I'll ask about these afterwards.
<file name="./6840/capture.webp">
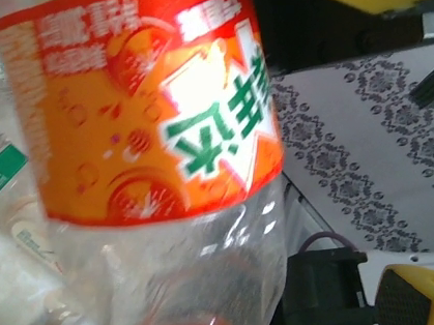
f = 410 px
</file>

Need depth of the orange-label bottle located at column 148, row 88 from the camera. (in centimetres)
roughly 6.4 cm
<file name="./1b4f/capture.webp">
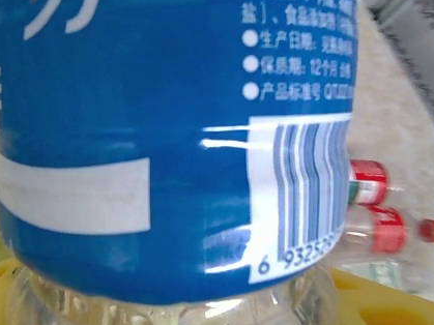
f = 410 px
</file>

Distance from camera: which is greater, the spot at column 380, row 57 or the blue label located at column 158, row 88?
the spot at column 380, row 57
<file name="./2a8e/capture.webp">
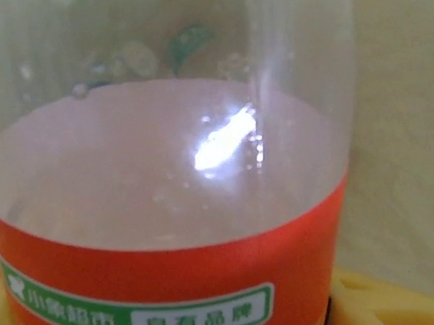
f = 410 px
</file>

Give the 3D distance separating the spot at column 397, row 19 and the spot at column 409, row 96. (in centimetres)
roughly 3.2 cm
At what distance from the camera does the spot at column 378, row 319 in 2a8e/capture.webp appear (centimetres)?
roughly 7.3 cm
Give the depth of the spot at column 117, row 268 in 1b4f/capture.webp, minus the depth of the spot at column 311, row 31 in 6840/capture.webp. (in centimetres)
-6.5 cm
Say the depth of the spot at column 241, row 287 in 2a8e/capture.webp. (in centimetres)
roughly 5.6 cm
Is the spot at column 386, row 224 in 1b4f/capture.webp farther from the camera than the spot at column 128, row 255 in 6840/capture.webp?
yep
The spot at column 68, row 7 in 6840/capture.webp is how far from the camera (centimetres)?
roughly 6.1 cm
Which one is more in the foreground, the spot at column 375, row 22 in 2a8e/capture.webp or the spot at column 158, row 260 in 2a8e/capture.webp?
the spot at column 158, row 260 in 2a8e/capture.webp
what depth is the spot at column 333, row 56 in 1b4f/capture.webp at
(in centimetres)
roughly 6.7 cm
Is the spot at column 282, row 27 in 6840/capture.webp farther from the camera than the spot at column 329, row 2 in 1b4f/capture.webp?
yep
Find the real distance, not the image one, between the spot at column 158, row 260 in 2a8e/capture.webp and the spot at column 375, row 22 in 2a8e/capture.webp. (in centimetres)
roughly 14.9 cm
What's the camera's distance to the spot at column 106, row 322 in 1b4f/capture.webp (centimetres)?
roughly 6.4 cm
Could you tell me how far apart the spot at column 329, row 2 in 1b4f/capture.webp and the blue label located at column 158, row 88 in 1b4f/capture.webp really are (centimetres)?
roughly 3.2 cm
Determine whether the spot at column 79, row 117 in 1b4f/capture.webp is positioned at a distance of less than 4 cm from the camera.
nope
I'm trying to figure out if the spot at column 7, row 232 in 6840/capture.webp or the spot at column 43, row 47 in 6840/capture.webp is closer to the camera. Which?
the spot at column 43, row 47 in 6840/capture.webp
